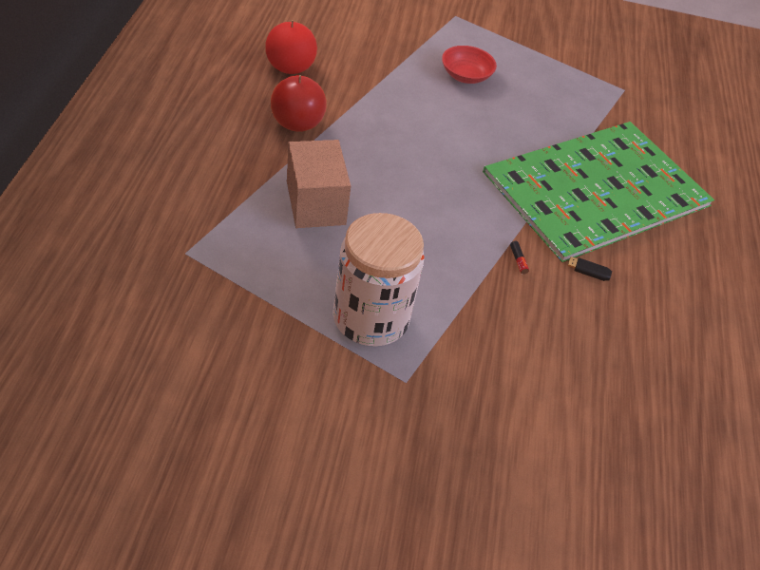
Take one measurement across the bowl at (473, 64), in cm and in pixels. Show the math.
Actual size: about 7.5 cm
Edge pixels: (444, 64), (496, 64)
Apparent size = 496 - 444 = 52 px
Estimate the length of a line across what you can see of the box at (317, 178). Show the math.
Actual size: about 10.0 cm
Edge pixels: (316, 141), (320, 226)
Apparent size = sqrt((320 - 316)^2 + (226 - 141)^2) = 85 px
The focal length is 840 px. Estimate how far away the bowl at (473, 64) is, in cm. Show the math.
Depth = focal length * actual size / apparent size = 840 * 7.5 / 52 = 121.2 cm
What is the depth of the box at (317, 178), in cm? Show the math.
Depth = focal length * actual size / apparent size = 840 * 10.0 / 85 = 98.8 cm
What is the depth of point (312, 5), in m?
1.281
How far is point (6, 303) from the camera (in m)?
0.856
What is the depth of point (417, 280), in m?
0.822
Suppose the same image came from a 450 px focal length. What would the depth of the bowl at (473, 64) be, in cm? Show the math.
Depth = focal length * actual size / apparent size = 450 * 7.5 / 52 = 64.9 cm
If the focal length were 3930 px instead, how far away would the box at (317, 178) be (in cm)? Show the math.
Depth = focal length * actual size / apparent size = 3930 * 10.0 / 85 = 462.4 cm
